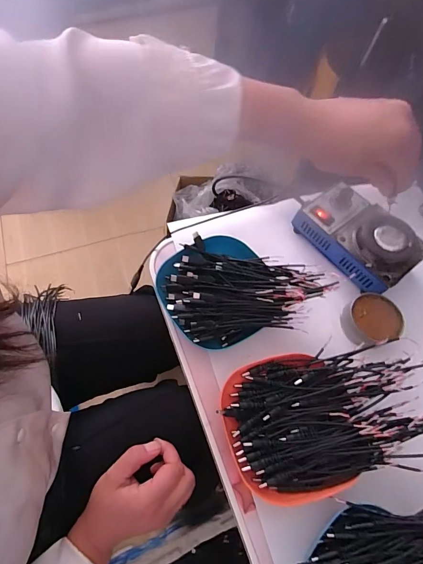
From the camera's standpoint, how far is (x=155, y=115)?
0.29m

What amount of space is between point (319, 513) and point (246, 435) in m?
0.09

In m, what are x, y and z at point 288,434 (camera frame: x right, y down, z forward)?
(0.075, 0.158, 0.359)

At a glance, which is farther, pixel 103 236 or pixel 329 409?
pixel 103 236

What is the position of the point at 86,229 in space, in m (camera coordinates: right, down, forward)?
(-0.402, -0.166, 1.021)

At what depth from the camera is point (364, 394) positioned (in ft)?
1.21

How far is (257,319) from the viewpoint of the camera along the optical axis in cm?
40.2

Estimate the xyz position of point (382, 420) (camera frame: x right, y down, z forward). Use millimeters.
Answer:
(168, 141, 365)

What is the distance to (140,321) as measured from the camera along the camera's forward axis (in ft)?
1.50

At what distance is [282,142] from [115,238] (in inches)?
32.58

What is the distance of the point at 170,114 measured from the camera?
293mm

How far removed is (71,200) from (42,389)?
186 millimetres

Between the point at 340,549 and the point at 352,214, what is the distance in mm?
379

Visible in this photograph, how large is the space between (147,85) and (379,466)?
0.41 meters

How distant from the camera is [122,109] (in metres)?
0.28

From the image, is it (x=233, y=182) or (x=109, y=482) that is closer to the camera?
(x=109, y=482)

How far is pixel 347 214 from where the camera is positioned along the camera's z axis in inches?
19.00

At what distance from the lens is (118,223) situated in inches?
41.92

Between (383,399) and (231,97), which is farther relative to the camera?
(383,399)

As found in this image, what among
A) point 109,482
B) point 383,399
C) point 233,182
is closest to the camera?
point 109,482

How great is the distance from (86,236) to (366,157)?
884 millimetres

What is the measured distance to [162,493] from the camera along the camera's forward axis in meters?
0.33

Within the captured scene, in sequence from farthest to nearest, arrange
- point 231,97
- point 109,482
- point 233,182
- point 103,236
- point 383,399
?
point 103,236, point 233,182, point 383,399, point 109,482, point 231,97
